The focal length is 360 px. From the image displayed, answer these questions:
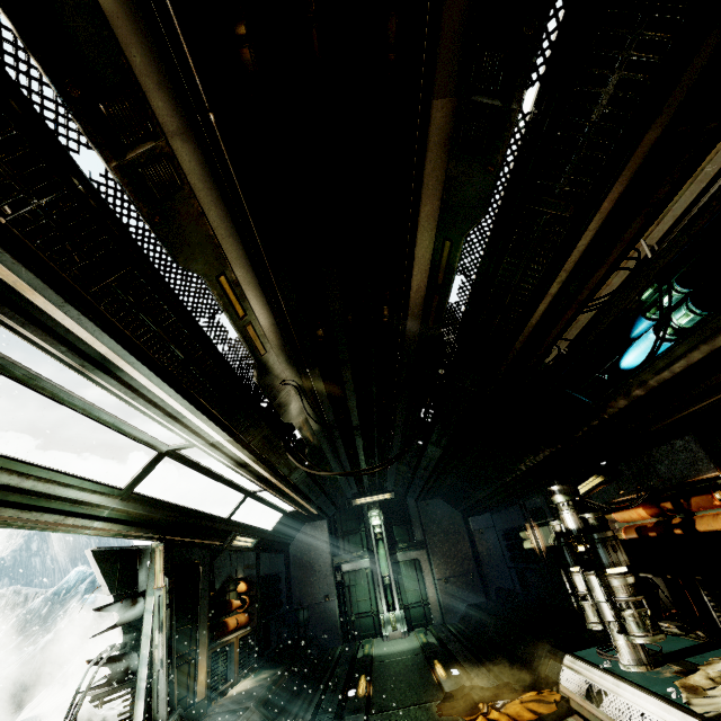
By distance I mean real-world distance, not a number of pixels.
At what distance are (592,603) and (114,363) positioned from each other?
7.22 m

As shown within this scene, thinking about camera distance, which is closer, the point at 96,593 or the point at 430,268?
the point at 430,268

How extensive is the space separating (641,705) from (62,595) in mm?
23658

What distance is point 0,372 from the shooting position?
111 inches

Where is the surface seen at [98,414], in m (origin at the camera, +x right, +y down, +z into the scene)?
(-2.74, 0.56, 3.77)

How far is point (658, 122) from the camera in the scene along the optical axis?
6.46 feet

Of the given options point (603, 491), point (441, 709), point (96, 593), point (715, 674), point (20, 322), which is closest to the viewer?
point (20, 322)

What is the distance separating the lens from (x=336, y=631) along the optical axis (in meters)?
12.6

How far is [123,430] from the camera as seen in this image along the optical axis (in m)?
4.16

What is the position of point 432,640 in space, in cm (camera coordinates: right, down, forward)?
(218, 853, 1098)

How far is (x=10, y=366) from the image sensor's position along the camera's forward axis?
112 inches

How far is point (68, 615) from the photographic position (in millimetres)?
15758

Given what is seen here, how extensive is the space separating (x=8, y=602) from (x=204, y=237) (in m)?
28.9

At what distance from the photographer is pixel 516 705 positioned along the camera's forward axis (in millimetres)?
5199

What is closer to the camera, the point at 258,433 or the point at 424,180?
the point at 424,180

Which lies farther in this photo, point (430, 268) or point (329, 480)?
point (329, 480)

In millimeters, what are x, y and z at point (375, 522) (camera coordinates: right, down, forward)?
(579, 6152, 13719)

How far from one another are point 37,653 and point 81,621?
1.66 m

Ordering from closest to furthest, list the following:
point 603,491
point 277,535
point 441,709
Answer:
1. point 441,709
2. point 603,491
3. point 277,535

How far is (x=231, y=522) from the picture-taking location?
8.10 m

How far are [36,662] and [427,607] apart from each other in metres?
15.0

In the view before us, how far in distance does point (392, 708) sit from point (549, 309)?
7.33 m

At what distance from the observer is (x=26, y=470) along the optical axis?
3418mm
